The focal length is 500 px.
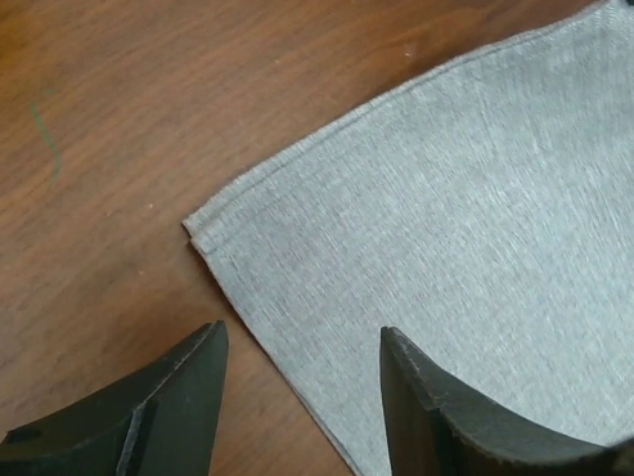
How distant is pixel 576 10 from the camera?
30.6 centimetres

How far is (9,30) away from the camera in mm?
201

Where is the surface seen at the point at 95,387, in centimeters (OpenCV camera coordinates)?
(-8.8, 6.0, 19.8)

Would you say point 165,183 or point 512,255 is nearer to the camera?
point 165,183

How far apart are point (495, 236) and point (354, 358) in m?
0.102

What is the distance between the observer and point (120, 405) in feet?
0.281

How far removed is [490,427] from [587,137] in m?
0.267

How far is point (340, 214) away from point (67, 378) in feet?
0.442

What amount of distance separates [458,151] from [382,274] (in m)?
0.080

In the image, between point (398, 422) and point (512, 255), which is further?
point (512, 255)

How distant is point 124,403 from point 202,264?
13.2 centimetres

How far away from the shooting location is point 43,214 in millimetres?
198

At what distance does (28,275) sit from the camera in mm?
195

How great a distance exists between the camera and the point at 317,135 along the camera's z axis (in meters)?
0.239

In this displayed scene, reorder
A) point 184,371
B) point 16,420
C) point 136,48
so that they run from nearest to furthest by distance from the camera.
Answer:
point 184,371, point 16,420, point 136,48

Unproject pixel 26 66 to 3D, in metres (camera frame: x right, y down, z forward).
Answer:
(-0.115, -0.068, 0.201)

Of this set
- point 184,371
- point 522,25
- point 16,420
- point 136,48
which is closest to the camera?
point 184,371

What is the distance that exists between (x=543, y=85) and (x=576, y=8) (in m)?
0.074

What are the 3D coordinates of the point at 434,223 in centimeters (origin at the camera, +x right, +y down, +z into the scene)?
(6.0, -0.7, 25.6)

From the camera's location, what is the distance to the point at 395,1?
262mm

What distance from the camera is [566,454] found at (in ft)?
0.203

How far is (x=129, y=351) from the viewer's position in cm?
20.4

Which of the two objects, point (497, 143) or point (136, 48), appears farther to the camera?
point (497, 143)
